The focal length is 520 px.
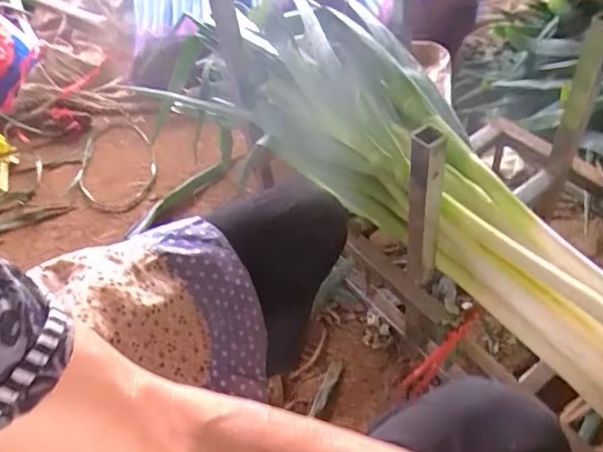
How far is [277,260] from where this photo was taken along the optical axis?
76.7 cm

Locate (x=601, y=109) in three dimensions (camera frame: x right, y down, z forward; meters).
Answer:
(0.566, -0.219, 0.971)

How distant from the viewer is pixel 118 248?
450mm

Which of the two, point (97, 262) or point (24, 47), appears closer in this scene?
point (97, 262)

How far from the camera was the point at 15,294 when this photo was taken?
8.04 inches

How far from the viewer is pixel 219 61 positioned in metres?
0.834

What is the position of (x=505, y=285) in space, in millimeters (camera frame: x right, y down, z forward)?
(222, 65, 562)

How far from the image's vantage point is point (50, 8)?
1.584m

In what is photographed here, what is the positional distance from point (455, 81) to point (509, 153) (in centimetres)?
31.5

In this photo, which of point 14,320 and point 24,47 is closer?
point 14,320

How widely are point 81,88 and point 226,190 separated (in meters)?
0.589

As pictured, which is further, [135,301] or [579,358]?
[579,358]

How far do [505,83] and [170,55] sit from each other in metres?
0.804

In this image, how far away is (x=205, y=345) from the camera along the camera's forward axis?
1.477 ft

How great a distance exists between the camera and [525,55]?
1051mm

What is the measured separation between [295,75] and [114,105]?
2.491ft

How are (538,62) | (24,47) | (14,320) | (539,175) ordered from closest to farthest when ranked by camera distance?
(14,320), (539,175), (538,62), (24,47)

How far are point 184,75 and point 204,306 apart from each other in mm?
652

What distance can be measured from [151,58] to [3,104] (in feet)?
1.238

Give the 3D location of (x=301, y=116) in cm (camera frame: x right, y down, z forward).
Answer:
(0.0, -15.3, 72.2)

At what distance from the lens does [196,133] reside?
1.146 m

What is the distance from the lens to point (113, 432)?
0.217 meters

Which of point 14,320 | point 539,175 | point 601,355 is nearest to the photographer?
point 14,320
